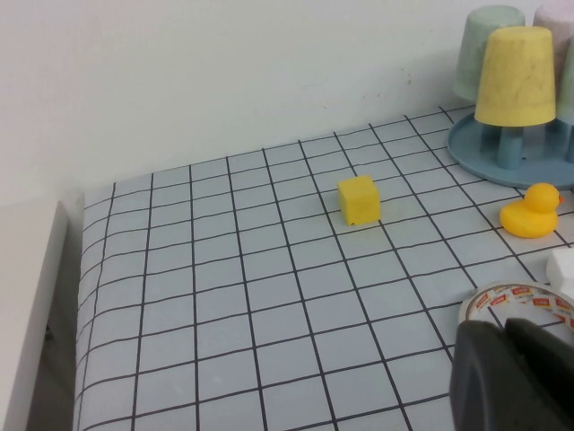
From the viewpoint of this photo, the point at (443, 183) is 59.0 centimetres away.
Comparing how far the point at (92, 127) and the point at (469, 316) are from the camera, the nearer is the point at (469, 316).
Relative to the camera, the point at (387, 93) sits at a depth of 70.3 centimetres.
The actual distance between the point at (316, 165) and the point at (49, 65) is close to 31.3 centimetres.
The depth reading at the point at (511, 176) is 58.2 centimetres.
